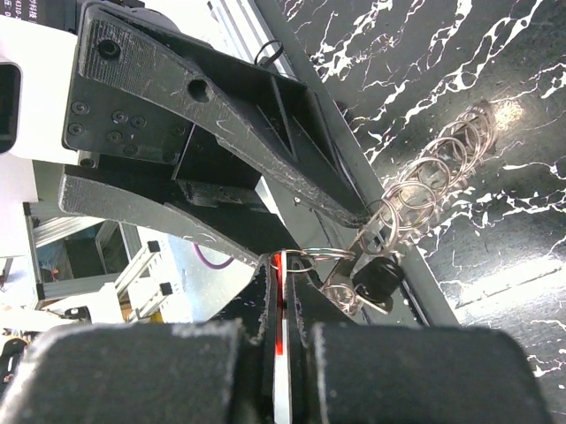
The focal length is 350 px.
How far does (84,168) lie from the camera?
0.151 metres

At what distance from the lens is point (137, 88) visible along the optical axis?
5.03 inches

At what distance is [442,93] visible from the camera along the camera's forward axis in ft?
1.209

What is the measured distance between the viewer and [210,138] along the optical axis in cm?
16.9

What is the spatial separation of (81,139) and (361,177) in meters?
0.354

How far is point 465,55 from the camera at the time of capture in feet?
1.153

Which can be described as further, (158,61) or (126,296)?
(126,296)

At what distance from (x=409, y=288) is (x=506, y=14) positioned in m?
0.296

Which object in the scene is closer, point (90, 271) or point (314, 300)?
point (314, 300)

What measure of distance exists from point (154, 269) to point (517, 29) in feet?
2.596

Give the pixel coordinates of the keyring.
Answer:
(323, 255)

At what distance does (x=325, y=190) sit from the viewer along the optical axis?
0.435ft

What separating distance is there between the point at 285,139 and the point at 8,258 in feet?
7.936

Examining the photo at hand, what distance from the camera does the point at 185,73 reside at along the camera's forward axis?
12.5cm

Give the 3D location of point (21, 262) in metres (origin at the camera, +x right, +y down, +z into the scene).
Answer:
(-1.585, 0.282, 2.049)

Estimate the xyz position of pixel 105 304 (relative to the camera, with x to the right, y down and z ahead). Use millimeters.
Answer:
(-492, 241, 935)

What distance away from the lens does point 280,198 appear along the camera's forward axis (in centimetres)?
53.3

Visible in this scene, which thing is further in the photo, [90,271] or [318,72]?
[90,271]
